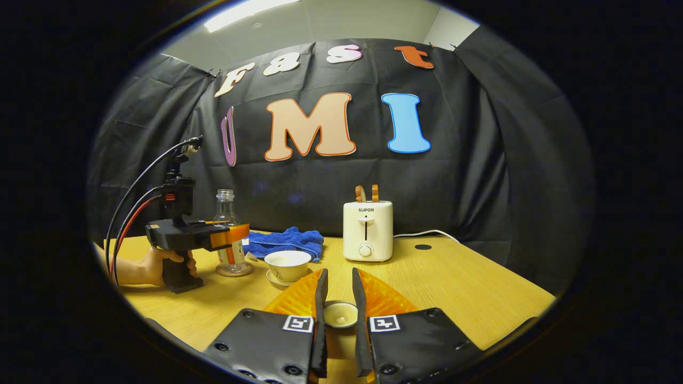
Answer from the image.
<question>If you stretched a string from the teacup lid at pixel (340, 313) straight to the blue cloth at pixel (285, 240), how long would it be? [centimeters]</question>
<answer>roughly 39.2 centimeters</answer>
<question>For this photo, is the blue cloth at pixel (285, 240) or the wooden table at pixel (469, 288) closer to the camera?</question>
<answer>the wooden table</answer>
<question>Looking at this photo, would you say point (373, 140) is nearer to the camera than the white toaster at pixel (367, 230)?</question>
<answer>no</answer>
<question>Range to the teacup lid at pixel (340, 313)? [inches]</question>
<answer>roughly 3.3 inches</answer>
